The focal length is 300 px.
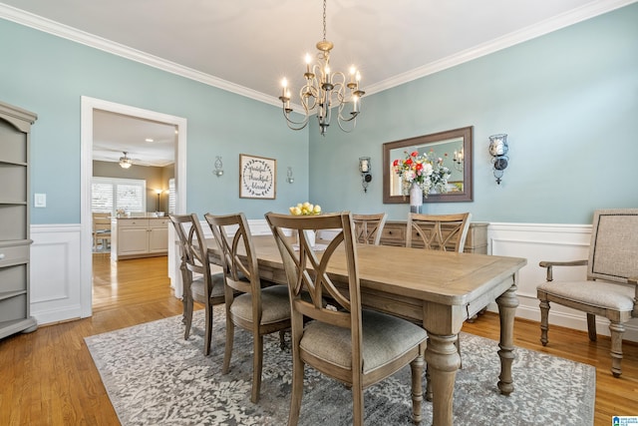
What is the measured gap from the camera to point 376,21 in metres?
2.57

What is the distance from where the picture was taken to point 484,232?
2.91 m

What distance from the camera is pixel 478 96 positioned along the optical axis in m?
3.06

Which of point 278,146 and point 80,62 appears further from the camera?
point 278,146

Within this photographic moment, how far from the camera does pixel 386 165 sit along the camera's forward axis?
3809 mm

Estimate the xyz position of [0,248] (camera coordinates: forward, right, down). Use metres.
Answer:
(2.26, -2.43, 0.27)

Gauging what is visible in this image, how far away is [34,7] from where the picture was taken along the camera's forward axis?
2.47m

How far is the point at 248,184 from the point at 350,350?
3.32m

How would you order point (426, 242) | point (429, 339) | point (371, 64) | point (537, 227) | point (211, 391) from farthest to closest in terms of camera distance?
point (371, 64) → point (537, 227) → point (426, 242) → point (211, 391) → point (429, 339)

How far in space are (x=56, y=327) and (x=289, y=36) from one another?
339 centimetres

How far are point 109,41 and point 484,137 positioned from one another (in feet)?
12.7

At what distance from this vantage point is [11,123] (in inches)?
91.2

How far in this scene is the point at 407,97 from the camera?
361cm

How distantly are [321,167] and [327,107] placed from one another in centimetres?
237

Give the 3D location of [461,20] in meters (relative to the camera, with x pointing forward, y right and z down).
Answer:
(2.57, 1.24, -1.67)

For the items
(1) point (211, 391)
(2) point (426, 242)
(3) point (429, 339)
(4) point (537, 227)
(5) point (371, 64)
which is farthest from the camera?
(5) point (371, 64)

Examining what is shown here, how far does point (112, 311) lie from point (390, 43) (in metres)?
3.89

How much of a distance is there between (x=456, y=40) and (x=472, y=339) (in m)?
2.74

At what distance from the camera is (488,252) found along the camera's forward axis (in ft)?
9.76

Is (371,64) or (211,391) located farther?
(371,64)

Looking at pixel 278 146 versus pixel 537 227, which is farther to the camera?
pixel 278 146

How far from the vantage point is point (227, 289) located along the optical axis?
6.14 feet

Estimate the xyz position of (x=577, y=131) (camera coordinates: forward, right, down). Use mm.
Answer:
(2496, 2182, -689)
